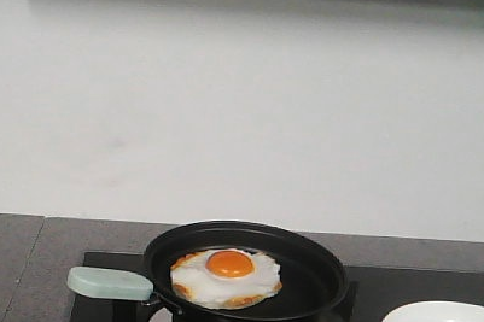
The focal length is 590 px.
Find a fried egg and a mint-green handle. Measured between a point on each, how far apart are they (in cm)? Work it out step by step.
Fried egg: at (232, 279), depth ≈ 49.5 cm
Mint-green handle: at (95, 282), depth ≈ 39.0 cm
Difference in the image plane ≈ 10.2 cm
Depth difference = 49.5 - 39.0 = 10.5 cm
Straight-line distance = √(difference in the image plane² + depth difference²) = √(10.2² + 10.5²) = 14.6 cm
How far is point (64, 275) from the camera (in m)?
0.635
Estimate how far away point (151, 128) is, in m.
0.726
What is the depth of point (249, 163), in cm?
75.1
